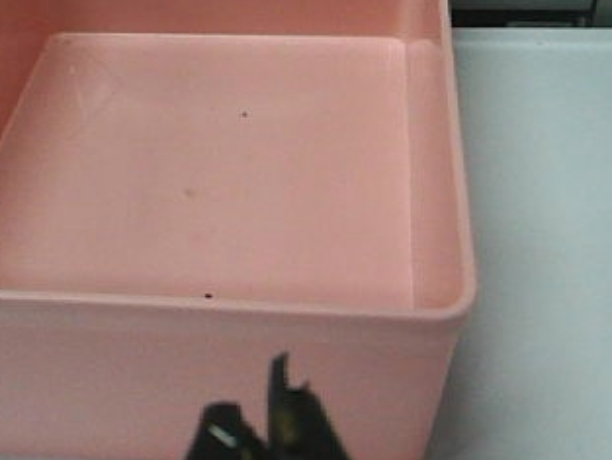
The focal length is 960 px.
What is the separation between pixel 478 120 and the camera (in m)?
0.52

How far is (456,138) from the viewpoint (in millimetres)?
344

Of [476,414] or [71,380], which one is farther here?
[476,414]

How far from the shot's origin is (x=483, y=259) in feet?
1.47

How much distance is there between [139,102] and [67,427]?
0.23 m

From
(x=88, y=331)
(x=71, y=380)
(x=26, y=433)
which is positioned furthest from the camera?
(x=26, y=433)

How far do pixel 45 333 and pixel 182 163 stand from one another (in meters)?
0.20

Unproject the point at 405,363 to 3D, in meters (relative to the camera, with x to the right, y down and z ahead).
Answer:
(0.031, 0.042, 0.306)

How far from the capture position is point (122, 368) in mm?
317

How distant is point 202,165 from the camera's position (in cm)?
49.3

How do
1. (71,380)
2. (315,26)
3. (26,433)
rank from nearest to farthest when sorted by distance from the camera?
(71,380), (26,433), (315,26)

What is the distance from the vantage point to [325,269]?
44.1 cm

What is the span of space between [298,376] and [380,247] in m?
0.15

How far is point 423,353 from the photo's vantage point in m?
0.30

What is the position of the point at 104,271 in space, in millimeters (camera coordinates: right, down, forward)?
(-93, 19, 438)

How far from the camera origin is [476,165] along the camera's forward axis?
1.629 feet

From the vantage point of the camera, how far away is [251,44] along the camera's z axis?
0.57 metres

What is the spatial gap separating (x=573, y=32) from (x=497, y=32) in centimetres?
4.4

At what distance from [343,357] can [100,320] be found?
0.08 m

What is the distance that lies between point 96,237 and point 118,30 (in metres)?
0.18

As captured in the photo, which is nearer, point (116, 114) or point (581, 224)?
point (581, 224)

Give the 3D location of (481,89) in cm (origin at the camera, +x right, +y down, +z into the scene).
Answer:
(9.8, -7.9, 54.3)

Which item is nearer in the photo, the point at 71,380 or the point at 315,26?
the point at 71,380
